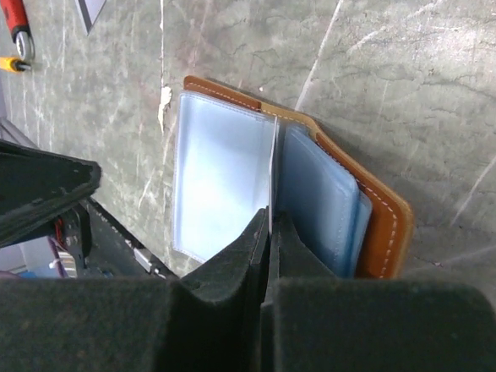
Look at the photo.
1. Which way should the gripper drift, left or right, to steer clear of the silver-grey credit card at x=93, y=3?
right
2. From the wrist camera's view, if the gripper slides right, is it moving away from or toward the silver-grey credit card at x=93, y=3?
away from
